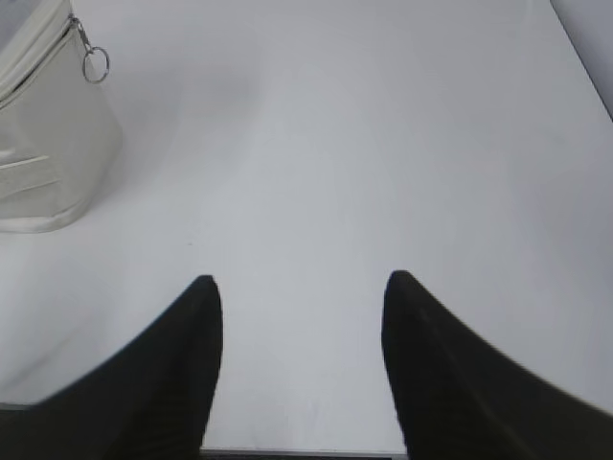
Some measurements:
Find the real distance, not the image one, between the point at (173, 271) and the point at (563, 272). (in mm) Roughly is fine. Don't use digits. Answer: two hundred eighty-nine millimetres
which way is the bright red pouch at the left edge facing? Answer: The pouch at the left edge is off-white, not red.
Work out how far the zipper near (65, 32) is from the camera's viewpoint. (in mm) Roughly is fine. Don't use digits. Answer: three hundred forty-two millimetres
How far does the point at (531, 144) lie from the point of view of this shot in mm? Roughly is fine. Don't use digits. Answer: four hundred twenty-four millimetres
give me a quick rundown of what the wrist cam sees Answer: A mostly empty, pale work surface seen from above, with two dark gripper fingers reaching in from the bottom. An off-white pouch with a metal ring pull is partly in view at the upper left.
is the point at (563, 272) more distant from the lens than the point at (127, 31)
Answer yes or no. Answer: no
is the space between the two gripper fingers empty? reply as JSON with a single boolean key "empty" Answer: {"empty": true}
